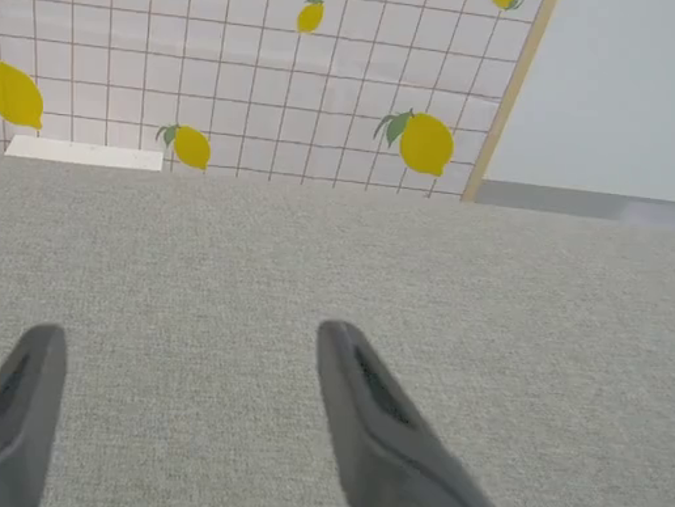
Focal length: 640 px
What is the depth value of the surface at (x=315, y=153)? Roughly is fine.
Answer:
Roughly 97 cm.
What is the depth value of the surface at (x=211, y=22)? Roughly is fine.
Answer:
Roughly 84 cm.
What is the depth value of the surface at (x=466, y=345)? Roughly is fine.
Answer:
Roughly 32 cm.
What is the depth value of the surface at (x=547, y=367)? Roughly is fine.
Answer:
Roughly 32 cm.
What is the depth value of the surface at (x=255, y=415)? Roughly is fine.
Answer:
Roughly 24 cm.
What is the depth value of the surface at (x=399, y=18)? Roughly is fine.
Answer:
Roughly 89 cm.
